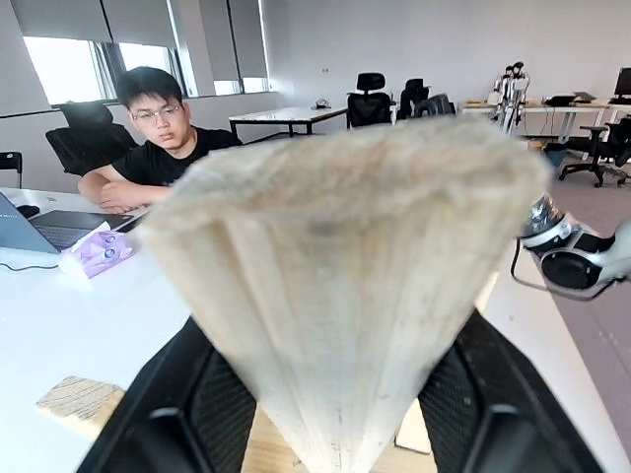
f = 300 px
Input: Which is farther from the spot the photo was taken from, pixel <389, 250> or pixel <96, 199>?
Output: Pixel <96, 199>.
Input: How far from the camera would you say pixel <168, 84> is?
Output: Approximately 916 mm.
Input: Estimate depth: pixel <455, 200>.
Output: Approximately 45 mm.
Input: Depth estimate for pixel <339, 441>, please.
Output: Approximately 83 mm.
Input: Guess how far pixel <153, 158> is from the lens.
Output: Approximately 1123 mm.
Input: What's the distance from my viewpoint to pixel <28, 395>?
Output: Approximately 406 mm.
